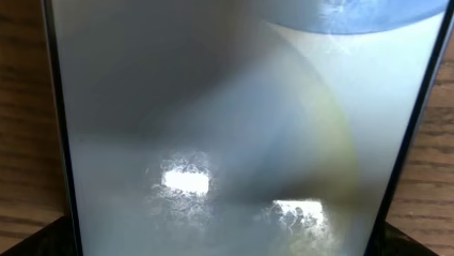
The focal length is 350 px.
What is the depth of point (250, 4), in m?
0.063
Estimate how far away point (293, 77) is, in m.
0.069
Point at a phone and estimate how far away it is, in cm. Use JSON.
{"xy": [249, 32], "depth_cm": 6.5}
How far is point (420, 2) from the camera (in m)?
0.062
